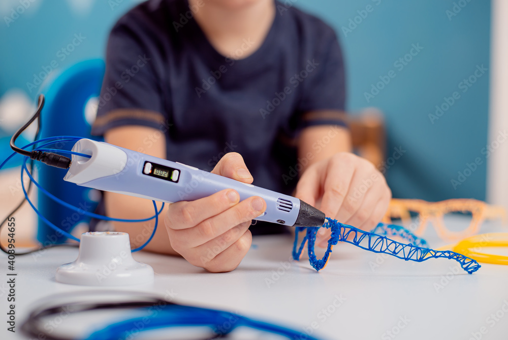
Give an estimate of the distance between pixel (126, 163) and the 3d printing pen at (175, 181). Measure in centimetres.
3.9
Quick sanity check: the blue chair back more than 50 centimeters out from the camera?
Yes
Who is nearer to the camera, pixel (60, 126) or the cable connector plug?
cable connector plug
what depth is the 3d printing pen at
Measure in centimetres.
44.0
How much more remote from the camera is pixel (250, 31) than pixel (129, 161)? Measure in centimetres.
34.9
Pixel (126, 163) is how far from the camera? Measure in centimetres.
42.1
